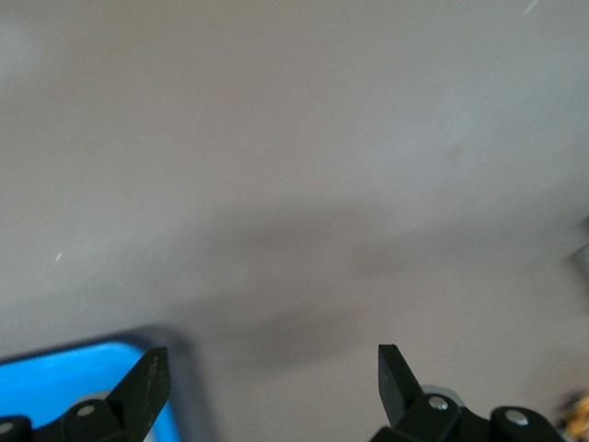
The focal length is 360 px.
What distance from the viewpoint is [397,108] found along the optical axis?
0.254 metres

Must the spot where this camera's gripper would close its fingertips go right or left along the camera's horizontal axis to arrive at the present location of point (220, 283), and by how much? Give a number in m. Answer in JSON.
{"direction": "left", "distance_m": 0.050}

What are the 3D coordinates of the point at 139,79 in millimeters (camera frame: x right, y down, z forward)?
(-124, -112, 278)

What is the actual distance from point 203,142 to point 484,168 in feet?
0.680

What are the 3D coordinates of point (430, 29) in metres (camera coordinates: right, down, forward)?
(0.093, -0.135, 0.247)

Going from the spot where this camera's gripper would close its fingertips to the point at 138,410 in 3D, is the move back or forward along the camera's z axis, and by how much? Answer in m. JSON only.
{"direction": "back", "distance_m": 0.044}

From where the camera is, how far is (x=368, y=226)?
26.4 cm

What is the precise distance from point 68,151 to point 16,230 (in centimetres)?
8.6

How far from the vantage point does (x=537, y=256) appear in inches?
9.84

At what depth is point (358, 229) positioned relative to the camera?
10.45 inches

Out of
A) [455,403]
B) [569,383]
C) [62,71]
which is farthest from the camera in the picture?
[62,71]

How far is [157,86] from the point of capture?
0.276 metres

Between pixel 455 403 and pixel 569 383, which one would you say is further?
pixel 569 383

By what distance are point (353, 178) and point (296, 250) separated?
6.9cm

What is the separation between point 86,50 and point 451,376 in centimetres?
38.1

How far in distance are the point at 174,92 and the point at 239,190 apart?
92 millimetres

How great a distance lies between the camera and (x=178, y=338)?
0.959 ft

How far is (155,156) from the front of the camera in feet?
0.924

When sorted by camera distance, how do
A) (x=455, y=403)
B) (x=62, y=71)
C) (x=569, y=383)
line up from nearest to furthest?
(x=455, y=403), (x=569, y=383), (x=62, y=71)

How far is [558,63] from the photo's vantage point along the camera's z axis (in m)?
0.238

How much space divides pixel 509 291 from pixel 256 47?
257 mm

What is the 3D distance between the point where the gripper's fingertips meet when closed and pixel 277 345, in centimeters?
12.4

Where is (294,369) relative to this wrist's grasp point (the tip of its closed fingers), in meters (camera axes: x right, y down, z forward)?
(0.009, 0.057, 0.118)

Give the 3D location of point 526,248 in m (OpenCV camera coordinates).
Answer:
(0.163, 0.018, 0.250)

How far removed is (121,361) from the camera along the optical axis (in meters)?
0.297
